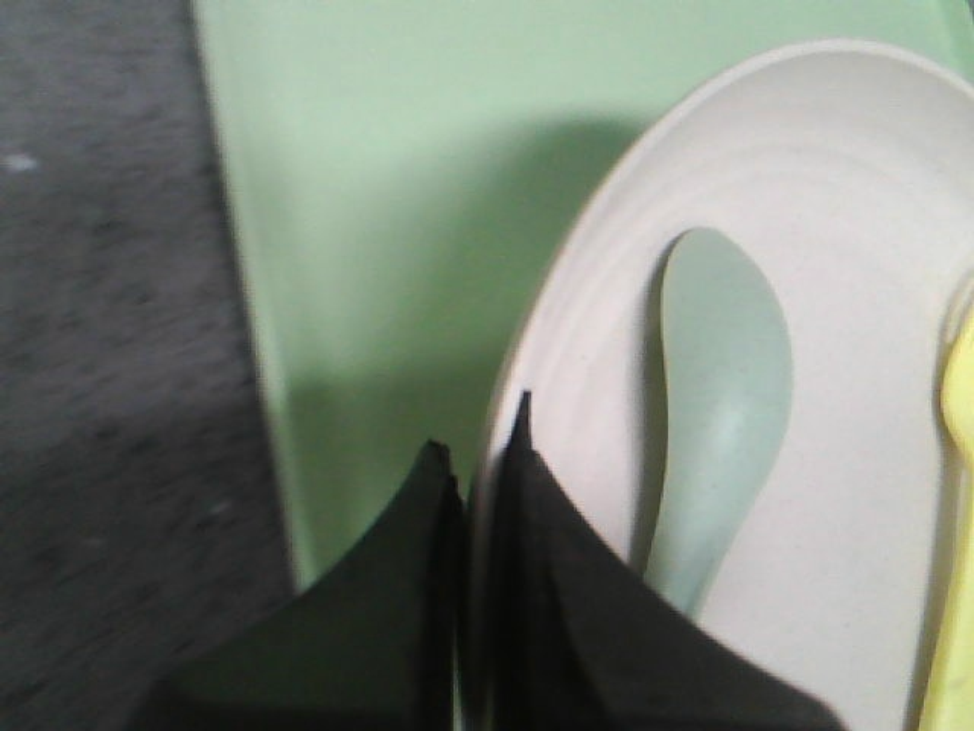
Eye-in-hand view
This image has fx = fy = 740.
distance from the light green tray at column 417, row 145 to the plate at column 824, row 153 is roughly 10.8 cm
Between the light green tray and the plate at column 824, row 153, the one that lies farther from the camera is the light green tray.
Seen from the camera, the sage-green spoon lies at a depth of 17.3 cm.
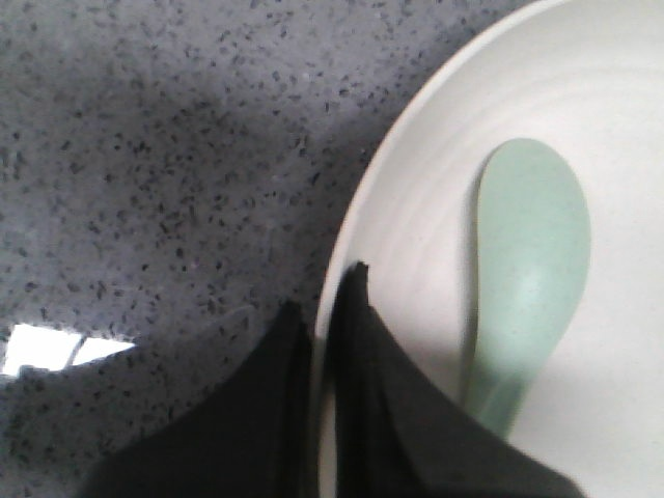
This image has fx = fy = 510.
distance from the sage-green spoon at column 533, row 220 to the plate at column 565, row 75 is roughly 4.4 cm
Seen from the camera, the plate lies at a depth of 15.2 cm.
